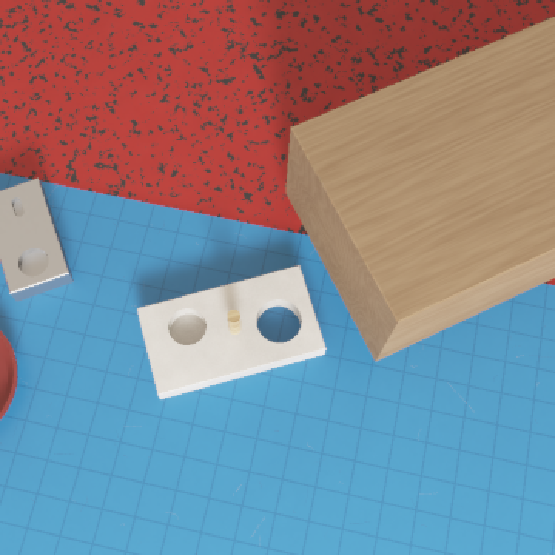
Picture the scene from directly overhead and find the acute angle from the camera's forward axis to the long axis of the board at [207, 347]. 70°
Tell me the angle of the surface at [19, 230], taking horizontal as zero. 0°
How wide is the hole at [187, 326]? 2.3 cm
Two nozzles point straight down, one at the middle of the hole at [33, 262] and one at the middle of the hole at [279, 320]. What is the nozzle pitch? 15.8 cm
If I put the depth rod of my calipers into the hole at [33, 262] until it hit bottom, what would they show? 0.7 cm
